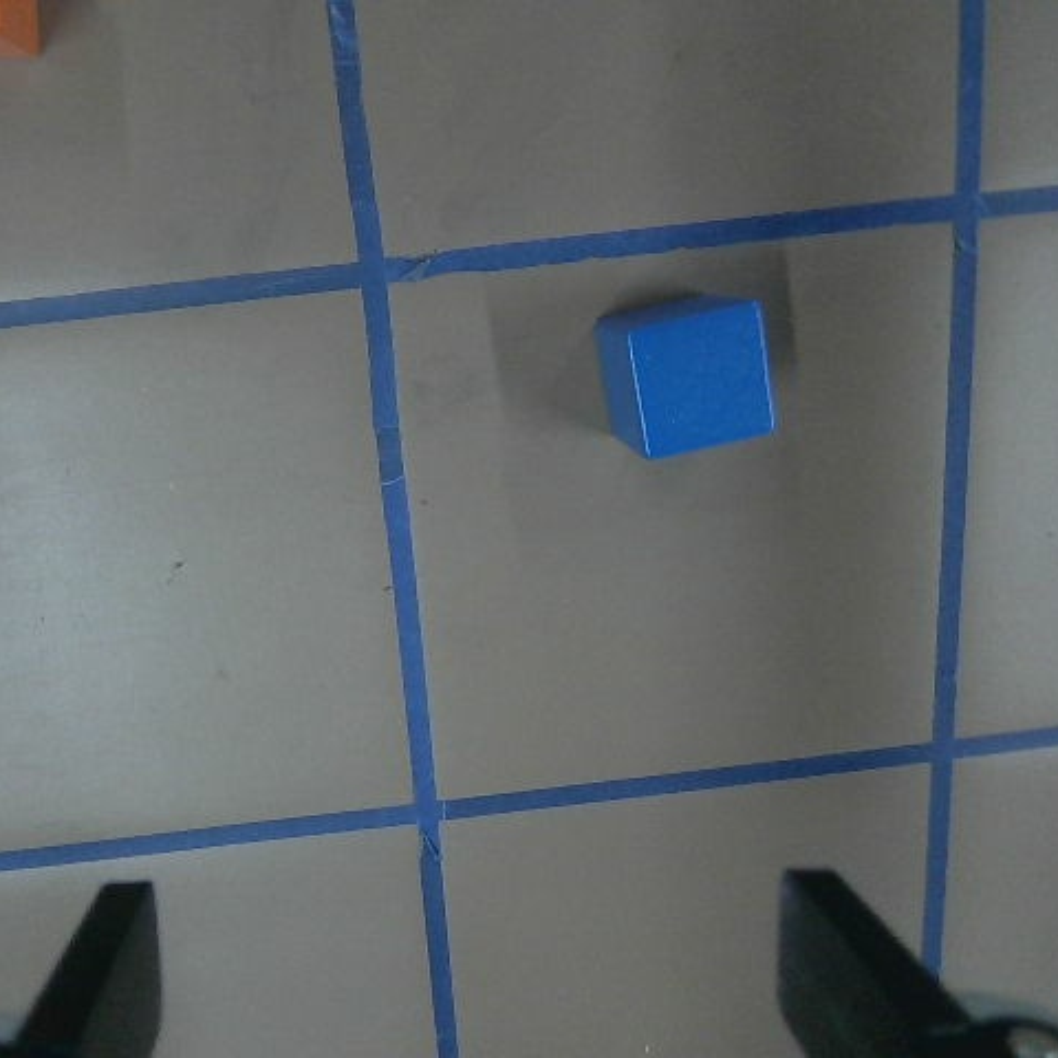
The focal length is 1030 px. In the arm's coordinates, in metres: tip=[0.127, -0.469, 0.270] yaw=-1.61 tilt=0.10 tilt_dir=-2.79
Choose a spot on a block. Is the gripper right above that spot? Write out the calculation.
Block: pixel (686, 384)
Where the gripper would land: (390, 536)
Error right in the picture ≈ 0.106 m
Error up in the picture ≈ 0.064 m
Picture right, in the arm's axes = (cos(yaw), sin(yaw)) = (cos(-1.61), sin(-1.61)) = (-0.039, -0.999)
Picture up, in the arm's axes = (-sin(yaw), cos(yaw)) = (0.999, -0.039)
Move = error right × picture right + error up × picture up = 0.106 × (-0.039, -0.999) + 0.064 × (0.999, -0.039) = (0.060, -0.108) m
Goal = tip + move = (0.127, -0.469) + (0.060, -0.108) = (0.187, -0.577) m
Distance to move = √(0.060² + (-0.108)²) = 0.124 m
Lined up (within 0.02 m)? 0.124 ≥ 0.02, so no
